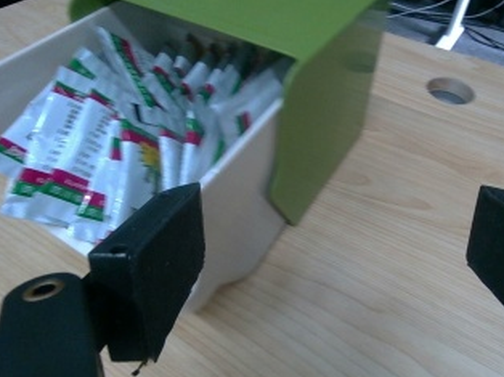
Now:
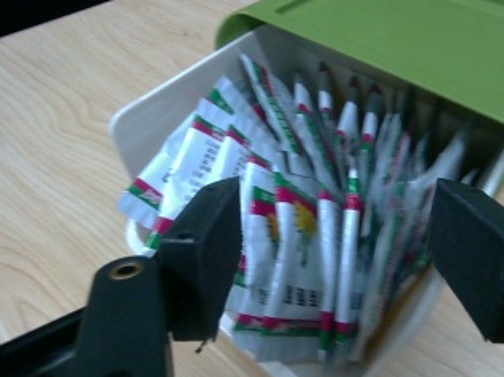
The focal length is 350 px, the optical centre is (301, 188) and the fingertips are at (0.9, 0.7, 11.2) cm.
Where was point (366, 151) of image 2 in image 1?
[202, 96]
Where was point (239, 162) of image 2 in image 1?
[103, 120]
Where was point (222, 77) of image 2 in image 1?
[81, 48]
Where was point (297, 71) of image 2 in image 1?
[166, 43]
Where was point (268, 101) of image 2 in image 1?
[125, 66]
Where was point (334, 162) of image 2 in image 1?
[182, 110]
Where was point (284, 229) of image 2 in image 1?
[127, 162]
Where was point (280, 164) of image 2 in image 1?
[131, 115]
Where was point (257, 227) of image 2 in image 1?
[115, 169]
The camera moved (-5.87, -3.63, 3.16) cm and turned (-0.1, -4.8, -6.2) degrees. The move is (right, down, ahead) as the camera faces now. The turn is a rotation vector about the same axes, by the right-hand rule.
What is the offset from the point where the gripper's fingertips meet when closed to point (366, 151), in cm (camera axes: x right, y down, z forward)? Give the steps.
In image 1: (202, 96)
Lens distortion: small
Corrected for the turn = (202, 96) rotated by (0.1, 4.8, 6.2) degrees = (243, 89)
Disparity in x = 243 - 366 = -123 px
Pixels from centre = 243 - 301 = -58 px
Depth = (focal length * move right - pixels from centre * move ahead) / disparity = (350 * (-5.87) - (-58) * 3.16) / (-123) = (-2054.5 - (-183.28)) / (-123) = -1871.22 / (-123) = 15.2 cm
Right of the camera = (x - centre x) * depth / focal length = (366 - 301) * 15.2 / 350 = 2.8 cm
Down from the camera = (y - centre y) * depth / focal length = (151 - 188) * 15.2 / 350 = -1.6 cm
Offset = (right, down, depth) - fingertips = (2.8, -1.6, 15.2) - (0.9, 0.7, 11.2) = (1.9, -2.3, 4.0) cm
Between the fingers? no
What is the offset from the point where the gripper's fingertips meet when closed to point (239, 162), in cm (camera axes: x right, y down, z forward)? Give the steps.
In image 1: (103, 120)
Lens distortion: small
Corrected for the turn = (103, 120) rotated by (0.1, 4.8, 6.2) degrees = (148, 104)
Disparity in x = 148 - 239 = -91 px
Pixels from centre = 148 - 301 = -153 px
Depth = (focal length * move right - pixels from centre * move ahead) / disparity = (350 * (-5.87) - (-153) * 3.16) / (-91) = (-2054.5 - (-483.48)) / (-91) = -1571.02 / (-91) = 17.3 cm
Right of the camera = (x - centre x) * depth / focal length = (239 - 301) * 17.3 / 350 = -3.1 cm
Down from the camera = (y - centre y) * depth / focal length = (162 - 188) * 17.3 / 350 = -1.3 cm
Offset = (right, down, depth) - fingertips = (-3.1, -1.3, 17.3) - (0.9, 0.7, 11.2) = (-4.0, -2.0, 6.1) cm
Between the fingers? no
